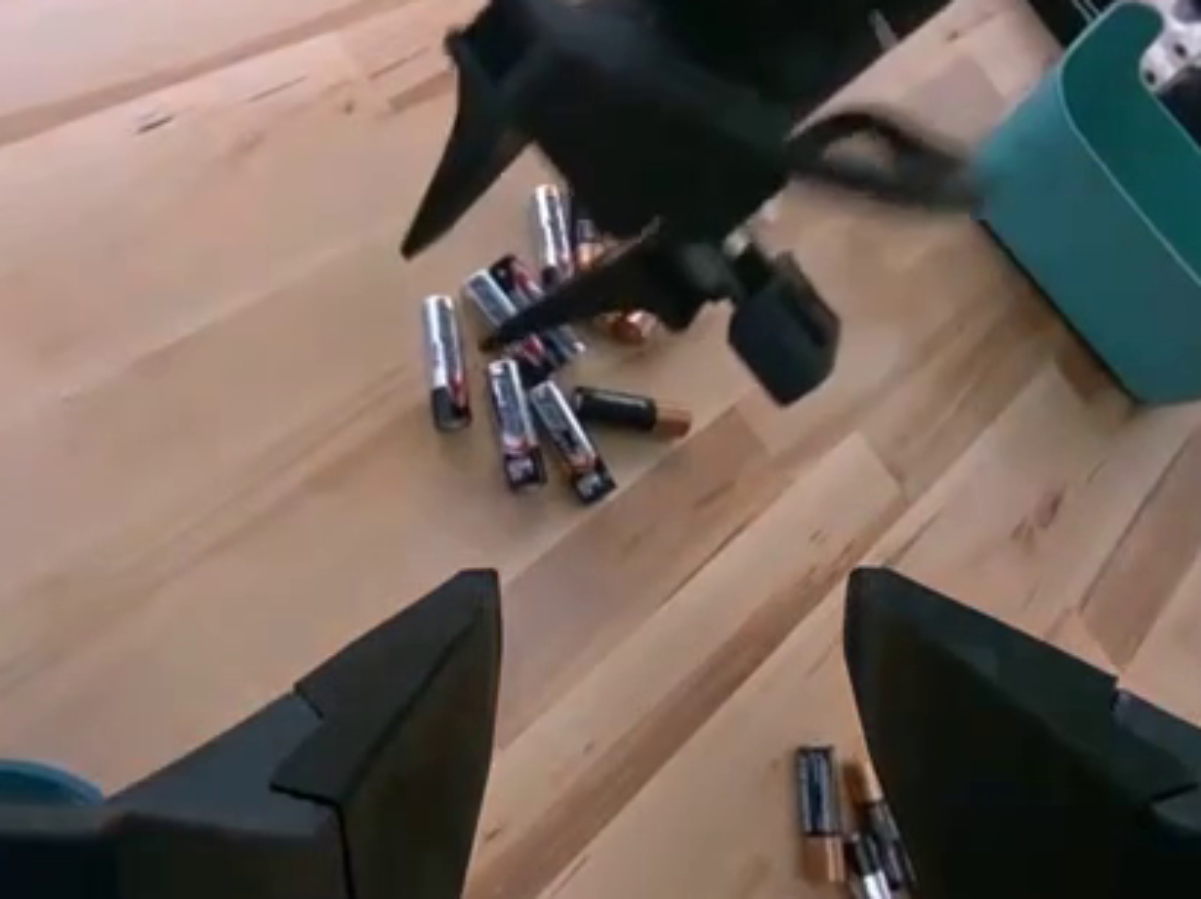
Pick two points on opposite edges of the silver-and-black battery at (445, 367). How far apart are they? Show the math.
Actual span ≈ 5.2 cm
Edges: (437, 296), (453, 429)
Apparent span = √((453 − 437)² + (429 − 296)²) = 134 px
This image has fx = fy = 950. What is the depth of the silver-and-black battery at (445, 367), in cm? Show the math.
Distance from the camera = focal length × actual span / apparent span = 950 × 5.2 / 134 = 36.9 cm
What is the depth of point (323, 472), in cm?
33.0
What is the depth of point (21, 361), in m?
0.301
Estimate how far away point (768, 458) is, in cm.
41.1
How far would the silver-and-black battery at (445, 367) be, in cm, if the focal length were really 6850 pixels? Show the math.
Distance from the camera = focal length × actual span / apparent span = 6850 × 5.2 / 134 = 265.8 cm
